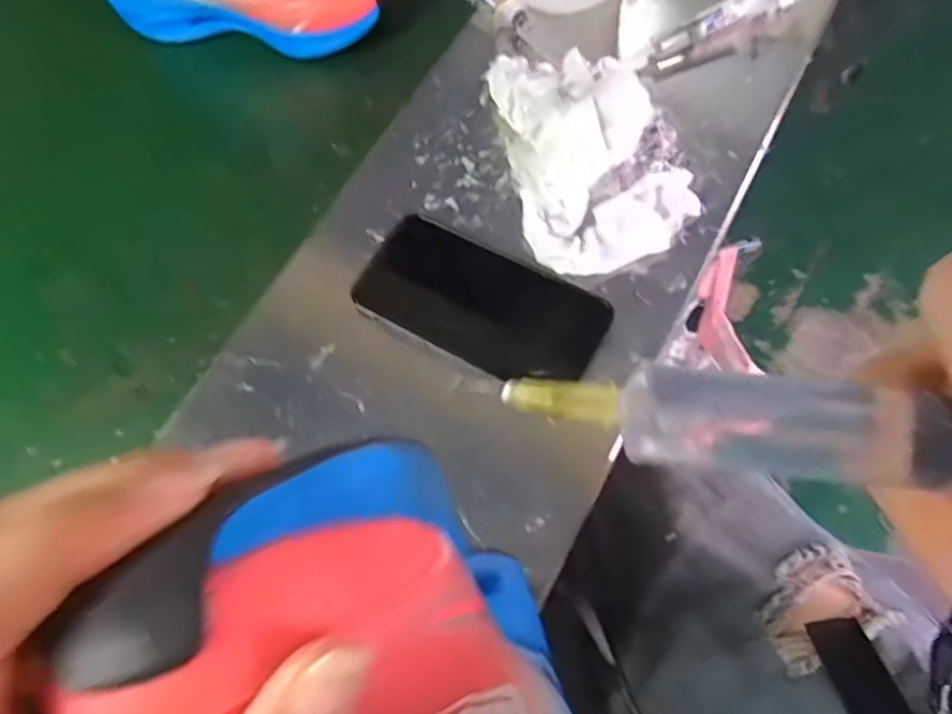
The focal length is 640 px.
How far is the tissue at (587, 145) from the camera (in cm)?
40.6
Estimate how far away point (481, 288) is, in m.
0.379
